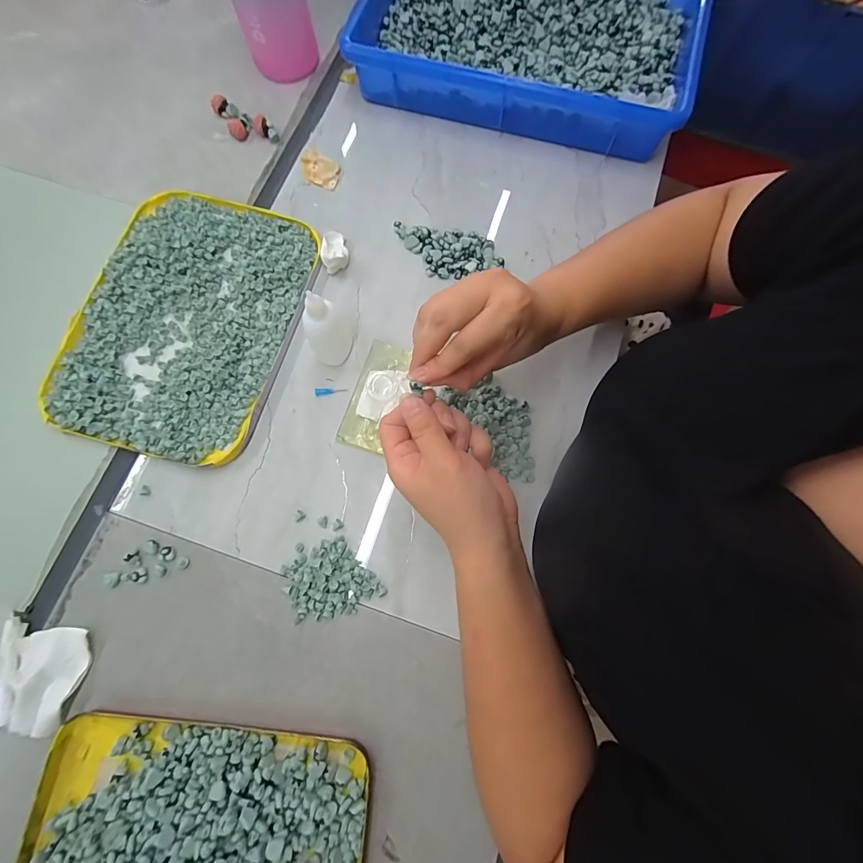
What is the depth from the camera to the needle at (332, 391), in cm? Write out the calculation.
Edges: (314, 390), (346, 390)
True size parallel to the image plane ≈ 3.1 cm
Apparent size = 346 - 314 = 32 px
Focal length ≈ 410 px
Depth = focal length × true size / apparent size = 410 × 3.1 / 32 = 39.7 cm
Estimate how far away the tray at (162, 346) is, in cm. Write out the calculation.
Edges: (230, 200), (128, 451)
True size parallel to the image plane ≈ 26.4 cm
Apparent size = √((230 - 128)² + (451 - 200)²) = 271 px
Depth = focal length × true size / apparent size = 410 × 26.4 / 271 = 39.9 cm
